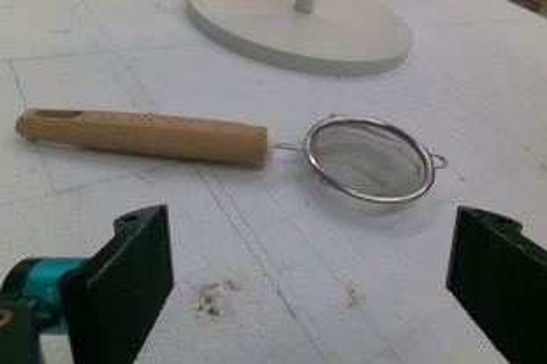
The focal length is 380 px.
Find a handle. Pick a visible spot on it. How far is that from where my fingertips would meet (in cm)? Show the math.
Where the fingertips would meet: pixel (307, 236), depth ≈ 11.4 cm
Handle: pixel (127, 132), depth ≈ 18.5 cm
Ahead = object depth - fingertip depth = 18.5 - 11.4 = 7.1 cm
Right of the fingertips ≈ -8.1 cm
Down from the fingertips ≈ -4.6 cm
Total distance = sqrt(ahead^2 + right^2 + down^2) = sqrt(7.1^2 + (-8.1)^2 + (-4.6)^2) = 11.7 cm
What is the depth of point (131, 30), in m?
0.290
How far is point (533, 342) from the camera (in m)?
0.073
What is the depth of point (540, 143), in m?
0.275
